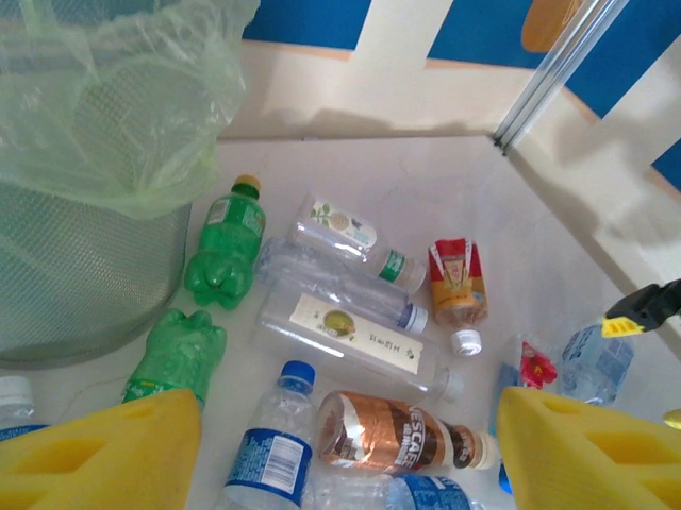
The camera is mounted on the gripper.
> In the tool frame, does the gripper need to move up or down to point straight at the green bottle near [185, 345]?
Down.
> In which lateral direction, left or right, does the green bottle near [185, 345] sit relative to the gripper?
Left.
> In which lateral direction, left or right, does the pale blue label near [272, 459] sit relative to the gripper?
Left.
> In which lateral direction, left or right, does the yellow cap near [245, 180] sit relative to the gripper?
Left.
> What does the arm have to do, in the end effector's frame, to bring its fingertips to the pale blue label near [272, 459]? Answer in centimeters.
Left by 5.0 centimeters; down by 18.5 centimeters; forward by 13.1 centimeters.
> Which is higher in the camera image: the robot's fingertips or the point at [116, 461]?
The robot's fingertips.
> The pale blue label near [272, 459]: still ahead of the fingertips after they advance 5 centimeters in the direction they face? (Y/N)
Y.
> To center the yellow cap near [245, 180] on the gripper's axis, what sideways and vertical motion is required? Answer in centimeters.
Left by 11.2 centimeters; down by 5.6 centimeters.
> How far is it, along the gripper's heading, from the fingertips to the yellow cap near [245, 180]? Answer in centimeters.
About 39.0 centimeters.
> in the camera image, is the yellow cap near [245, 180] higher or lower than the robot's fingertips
Higher.
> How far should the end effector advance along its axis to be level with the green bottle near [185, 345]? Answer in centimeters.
About 19.4 centimeters.
